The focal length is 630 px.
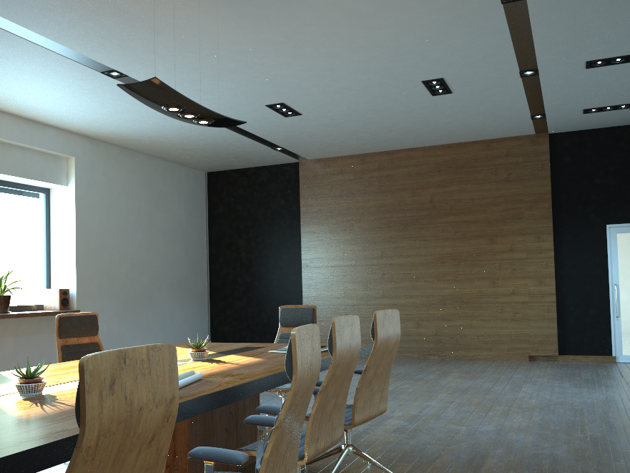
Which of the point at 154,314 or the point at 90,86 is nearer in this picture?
the point at 90,86

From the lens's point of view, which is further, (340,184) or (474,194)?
(340,184)

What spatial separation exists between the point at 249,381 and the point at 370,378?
3.56 ft

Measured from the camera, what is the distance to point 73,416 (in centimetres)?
245

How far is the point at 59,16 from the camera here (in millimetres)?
5577

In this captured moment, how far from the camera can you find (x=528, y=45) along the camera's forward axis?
6657 mm

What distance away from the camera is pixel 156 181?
1139cm

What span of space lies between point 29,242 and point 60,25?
4447 mm

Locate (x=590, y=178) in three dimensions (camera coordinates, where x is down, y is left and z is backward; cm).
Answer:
(-92, -440, -1027)

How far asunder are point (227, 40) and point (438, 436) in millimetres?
4173

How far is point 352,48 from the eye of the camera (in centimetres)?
656

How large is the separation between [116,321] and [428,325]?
5.25 metres

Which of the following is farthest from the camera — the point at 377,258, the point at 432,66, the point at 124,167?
the point at 377,258

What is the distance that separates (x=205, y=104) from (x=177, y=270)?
4.40m

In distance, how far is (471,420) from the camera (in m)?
5.92

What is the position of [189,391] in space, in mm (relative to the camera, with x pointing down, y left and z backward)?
(744, 606, -3011)

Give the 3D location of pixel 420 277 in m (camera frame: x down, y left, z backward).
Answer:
(0.71, -1.85, -11.08)

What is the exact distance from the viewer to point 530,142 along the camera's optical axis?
10560 millimetres

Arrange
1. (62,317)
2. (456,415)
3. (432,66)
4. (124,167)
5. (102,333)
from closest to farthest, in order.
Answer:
1. (62,317)
2. (456,415)
3. (432,66)
4. (102,333)
5. (124,167)

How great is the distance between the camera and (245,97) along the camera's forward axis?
8.09m

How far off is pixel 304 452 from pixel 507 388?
5.04m

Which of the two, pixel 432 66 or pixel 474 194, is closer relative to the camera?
pixel 432 66

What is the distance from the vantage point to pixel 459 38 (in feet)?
21.0
